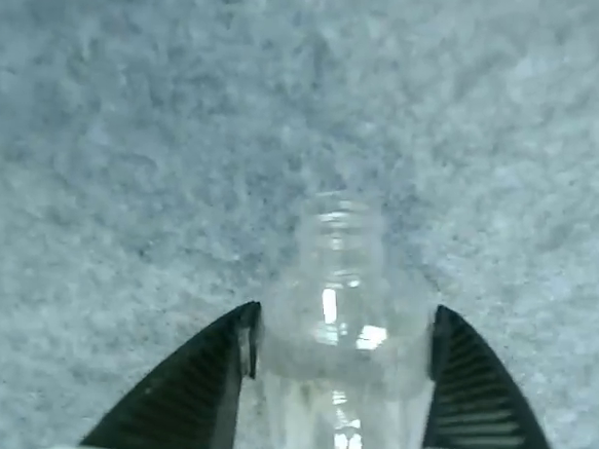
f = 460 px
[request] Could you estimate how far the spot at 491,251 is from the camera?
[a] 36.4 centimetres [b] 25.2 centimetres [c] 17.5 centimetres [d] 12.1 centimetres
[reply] d
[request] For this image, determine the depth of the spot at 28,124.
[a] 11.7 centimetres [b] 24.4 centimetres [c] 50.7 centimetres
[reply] a
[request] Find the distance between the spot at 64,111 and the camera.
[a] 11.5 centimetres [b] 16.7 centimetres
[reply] a
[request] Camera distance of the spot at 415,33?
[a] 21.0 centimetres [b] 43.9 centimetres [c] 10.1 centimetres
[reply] c
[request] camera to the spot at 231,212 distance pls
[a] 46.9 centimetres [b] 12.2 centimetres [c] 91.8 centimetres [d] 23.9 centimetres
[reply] b
